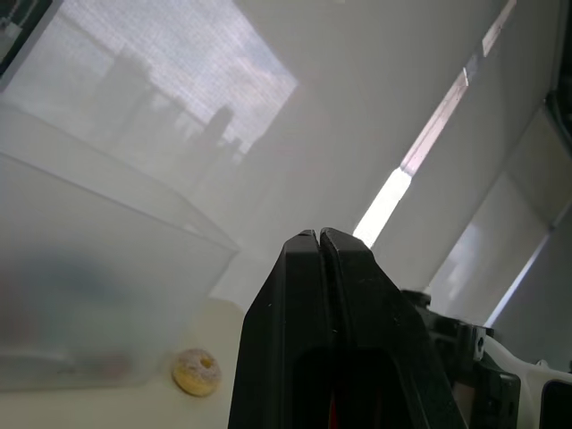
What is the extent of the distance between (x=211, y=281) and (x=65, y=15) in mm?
544

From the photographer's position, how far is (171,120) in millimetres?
783

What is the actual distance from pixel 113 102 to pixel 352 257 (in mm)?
762

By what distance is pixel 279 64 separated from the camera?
0.891 m

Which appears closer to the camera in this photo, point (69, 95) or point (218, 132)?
point (69, 95)

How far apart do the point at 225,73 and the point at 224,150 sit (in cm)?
18.4

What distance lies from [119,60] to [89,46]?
0.053 m

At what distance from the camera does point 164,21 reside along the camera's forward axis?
2.287 ft

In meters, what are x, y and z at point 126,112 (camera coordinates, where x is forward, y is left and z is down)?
(0.721, 0.331, -0.211)

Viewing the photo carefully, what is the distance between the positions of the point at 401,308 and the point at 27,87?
29.65 inches

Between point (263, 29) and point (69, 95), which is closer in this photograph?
point (69, 95)

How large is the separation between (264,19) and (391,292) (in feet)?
2.910

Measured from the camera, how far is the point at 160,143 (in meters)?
0.786

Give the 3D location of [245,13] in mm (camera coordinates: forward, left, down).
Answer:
(783, 94, -450)

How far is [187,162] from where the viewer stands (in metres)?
0.841

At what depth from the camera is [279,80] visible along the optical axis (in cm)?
91.0

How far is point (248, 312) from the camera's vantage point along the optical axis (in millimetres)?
72

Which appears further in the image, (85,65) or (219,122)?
(219,122)

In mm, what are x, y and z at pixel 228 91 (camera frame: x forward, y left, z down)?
(841, 141, -294)

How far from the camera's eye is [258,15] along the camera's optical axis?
80.2 cm

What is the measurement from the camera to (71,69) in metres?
0.641
